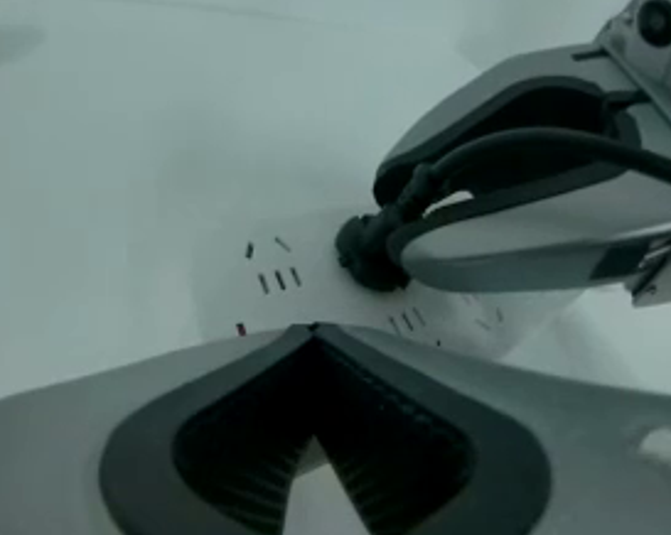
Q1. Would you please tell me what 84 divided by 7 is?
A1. It is 12.

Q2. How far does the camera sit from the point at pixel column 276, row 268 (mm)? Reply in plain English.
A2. I'd estimate 138 mm.

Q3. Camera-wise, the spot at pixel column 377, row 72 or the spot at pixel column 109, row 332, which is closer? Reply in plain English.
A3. I'd say the spot at pixel column 109, row 332.

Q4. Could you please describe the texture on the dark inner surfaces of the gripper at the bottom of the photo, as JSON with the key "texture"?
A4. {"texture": "ridged"}

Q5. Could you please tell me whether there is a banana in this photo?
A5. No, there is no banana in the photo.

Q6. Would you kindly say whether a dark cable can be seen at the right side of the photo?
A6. Yes, it can.

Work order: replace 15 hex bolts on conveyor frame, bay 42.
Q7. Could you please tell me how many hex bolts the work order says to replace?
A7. The work order says to replace 15 hex bolts.

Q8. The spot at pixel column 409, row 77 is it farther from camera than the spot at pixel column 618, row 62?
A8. yes

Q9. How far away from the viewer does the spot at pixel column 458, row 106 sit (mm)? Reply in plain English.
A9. That's 132 mm.

